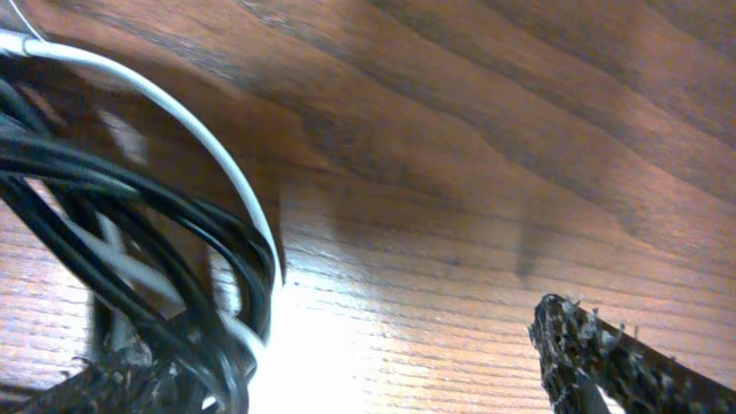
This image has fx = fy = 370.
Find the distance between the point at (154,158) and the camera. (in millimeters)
82 mm

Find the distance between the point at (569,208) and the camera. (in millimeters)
103 mm

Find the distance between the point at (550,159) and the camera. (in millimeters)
98 mm

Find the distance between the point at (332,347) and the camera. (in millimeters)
105 mm

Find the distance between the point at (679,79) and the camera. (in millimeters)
97 mm

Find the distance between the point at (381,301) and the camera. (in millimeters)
103 mm

